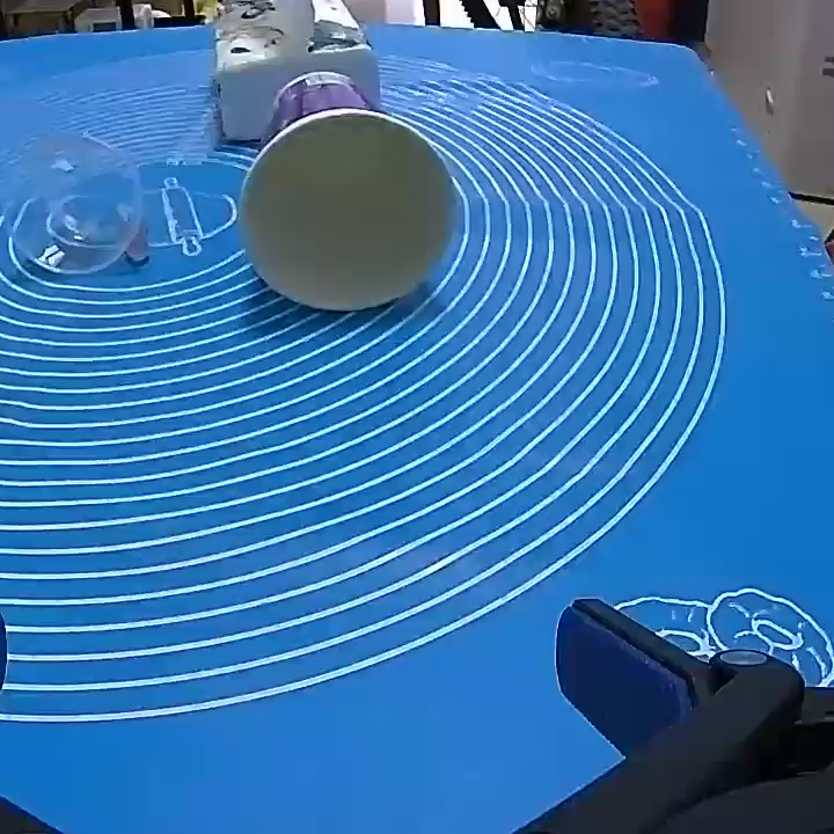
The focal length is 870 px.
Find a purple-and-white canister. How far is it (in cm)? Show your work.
Position in the image: (344, 202)
Opposite edges: (254, 163), (449, 238)
Size in pixels = sqrt((449 - 254)^2 + (238 - 163)^2) = 209 px
Real size ≈ 7.9 cm
Depth = focal length * real size / size in pixels = 870 * 7.9 / 209 = 32.9 cm
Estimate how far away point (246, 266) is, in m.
0.371
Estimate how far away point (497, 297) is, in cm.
34.2
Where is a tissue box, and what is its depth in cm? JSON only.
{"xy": [254, 60], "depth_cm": 44.4}
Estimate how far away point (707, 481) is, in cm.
25.7
